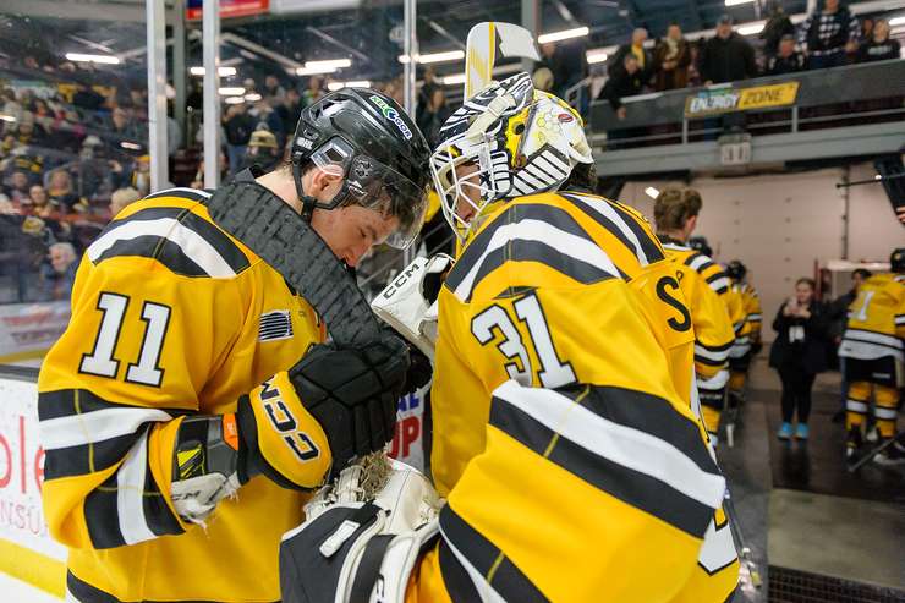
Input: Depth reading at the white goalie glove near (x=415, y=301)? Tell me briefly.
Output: It's 1.48 metres away.
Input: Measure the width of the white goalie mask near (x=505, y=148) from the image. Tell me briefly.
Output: It measures about 0.21 metres.
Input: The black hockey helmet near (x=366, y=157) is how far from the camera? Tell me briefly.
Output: 1.34 metres from the camera.
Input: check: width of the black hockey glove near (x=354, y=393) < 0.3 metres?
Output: yes
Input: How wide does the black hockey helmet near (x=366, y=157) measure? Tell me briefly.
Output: Maybe 0.26 metres.
